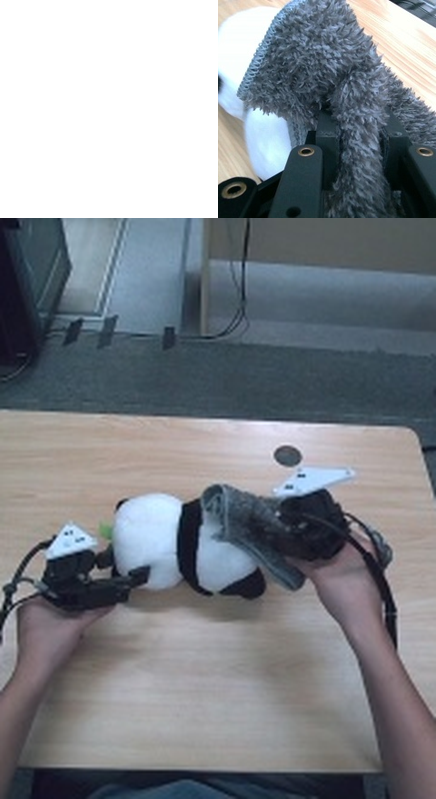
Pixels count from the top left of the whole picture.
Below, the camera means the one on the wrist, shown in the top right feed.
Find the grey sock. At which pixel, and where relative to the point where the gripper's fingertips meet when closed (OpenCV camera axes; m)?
(345, 105), offset (-0.007, -0.010, -0.026)

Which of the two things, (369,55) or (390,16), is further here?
(390,16)

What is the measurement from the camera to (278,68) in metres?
0.095

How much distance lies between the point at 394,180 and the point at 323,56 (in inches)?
2.41

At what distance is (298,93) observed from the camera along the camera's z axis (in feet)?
0.314

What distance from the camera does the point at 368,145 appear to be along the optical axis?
0.078 metres

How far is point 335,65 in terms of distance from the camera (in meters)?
0.088

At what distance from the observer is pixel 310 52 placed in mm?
90

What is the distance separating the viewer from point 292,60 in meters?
0.093

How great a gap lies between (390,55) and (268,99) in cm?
27.7

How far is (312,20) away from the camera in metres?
0.090

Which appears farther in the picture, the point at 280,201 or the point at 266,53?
the point at 266,53

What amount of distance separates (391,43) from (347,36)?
0.936 ft

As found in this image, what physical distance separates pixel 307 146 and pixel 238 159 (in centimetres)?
19.5

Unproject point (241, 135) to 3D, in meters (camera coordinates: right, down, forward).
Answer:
(-0.107, 0.034, 0.253)

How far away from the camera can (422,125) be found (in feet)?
0.354

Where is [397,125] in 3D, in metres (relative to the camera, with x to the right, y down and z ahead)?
(0.030, 0.007, 0.082)

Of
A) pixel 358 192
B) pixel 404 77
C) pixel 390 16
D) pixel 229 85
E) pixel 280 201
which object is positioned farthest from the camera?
pixel 390 16
